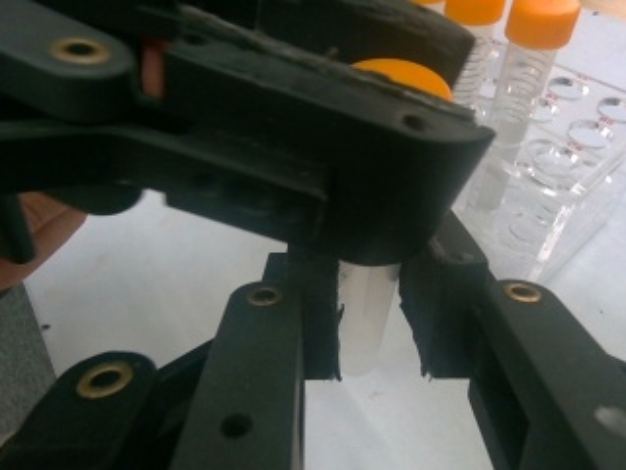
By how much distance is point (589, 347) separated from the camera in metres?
0.062

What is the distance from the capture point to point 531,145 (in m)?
0.165

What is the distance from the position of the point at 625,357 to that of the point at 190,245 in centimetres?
21.8

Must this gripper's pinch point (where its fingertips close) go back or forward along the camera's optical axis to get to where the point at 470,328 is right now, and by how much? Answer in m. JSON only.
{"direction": "back", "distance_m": 0.030}

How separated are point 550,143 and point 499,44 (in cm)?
4.5

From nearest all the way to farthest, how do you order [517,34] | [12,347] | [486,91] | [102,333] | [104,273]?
[517,34] < [486,91] < [102,333] < [104,273] < [12,347]

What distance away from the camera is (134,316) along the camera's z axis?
21.4cm

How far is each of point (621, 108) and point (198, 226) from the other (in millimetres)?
217

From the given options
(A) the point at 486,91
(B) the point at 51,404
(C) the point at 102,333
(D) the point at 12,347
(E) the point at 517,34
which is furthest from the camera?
(D) the point at 12,347

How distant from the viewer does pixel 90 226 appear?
257mm

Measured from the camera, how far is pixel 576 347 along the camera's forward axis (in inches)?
2.42

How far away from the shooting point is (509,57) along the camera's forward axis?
141mm

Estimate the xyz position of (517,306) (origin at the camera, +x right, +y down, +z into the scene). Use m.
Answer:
(0.035, 0.012, 0.071)

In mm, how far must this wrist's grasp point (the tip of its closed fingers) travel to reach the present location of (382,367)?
90

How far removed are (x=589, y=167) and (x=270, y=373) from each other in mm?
149

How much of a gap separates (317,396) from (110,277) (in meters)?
0.130

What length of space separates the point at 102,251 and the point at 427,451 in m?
0.196

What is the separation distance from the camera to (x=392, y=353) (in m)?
0.188

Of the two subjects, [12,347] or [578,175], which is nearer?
[578,175]

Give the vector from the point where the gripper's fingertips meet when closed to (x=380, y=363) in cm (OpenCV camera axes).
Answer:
(1.4, 5.0, 7.4)

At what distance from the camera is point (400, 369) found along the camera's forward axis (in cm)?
18.3

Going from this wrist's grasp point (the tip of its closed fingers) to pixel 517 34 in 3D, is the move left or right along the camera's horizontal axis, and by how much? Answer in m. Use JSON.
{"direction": "right", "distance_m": 0.050}

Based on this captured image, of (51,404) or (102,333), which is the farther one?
(102,333)

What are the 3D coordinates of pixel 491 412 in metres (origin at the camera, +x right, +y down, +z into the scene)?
(0.033, 0.032, 0.075)

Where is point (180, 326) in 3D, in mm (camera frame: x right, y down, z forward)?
(-63, 44, 208)

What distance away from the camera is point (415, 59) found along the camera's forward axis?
0.074 meters

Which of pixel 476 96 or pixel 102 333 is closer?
pixel 476 96
